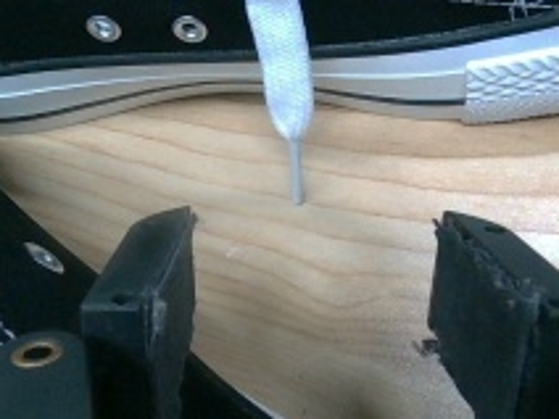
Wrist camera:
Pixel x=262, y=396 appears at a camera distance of 13.2 cm.
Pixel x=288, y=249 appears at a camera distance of 15.0 cm.
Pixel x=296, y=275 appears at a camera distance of 14.6 cm.
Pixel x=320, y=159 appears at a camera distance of 16.4 cm.
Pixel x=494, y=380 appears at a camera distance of 7.7 cm.
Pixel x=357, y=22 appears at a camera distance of 13.9 cm.
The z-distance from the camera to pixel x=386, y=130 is 16.7 cm.
